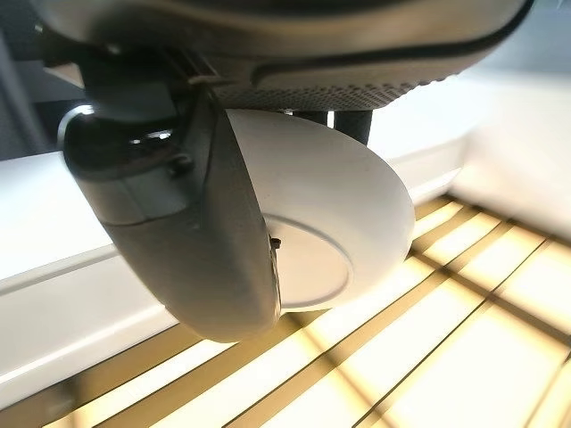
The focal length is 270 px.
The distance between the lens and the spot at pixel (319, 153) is 9.1 centimeters.
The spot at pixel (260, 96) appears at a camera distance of 6.8 centimeters.
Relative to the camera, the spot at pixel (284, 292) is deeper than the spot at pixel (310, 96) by 3.7 centimeters.
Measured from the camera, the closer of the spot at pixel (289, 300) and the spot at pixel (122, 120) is the spot at pixel (122, 120).
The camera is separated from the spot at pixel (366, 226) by 9.6 centimeters.
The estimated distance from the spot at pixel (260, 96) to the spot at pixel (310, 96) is 1.4 centimeters.
